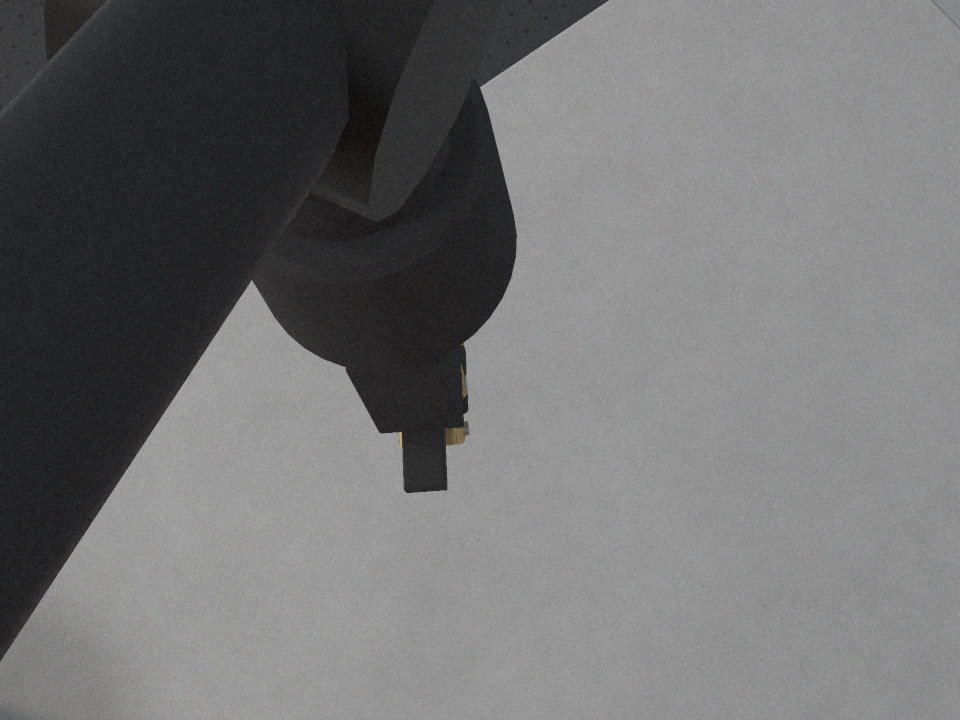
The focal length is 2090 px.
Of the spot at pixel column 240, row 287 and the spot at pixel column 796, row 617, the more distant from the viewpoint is the spot at pixel column 796, row 617.
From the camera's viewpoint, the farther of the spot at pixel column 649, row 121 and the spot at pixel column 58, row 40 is the spot at pixel column 649, row 121.
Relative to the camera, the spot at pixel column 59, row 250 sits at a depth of 31.5 cm.
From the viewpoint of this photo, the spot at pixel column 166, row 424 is 88.3 cm away.
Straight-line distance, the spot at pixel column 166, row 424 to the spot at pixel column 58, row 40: 47.4 cm.
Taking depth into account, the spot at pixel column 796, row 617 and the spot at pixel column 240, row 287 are 54.0 cm apart.
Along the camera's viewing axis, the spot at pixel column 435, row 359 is 55.3 cm out.
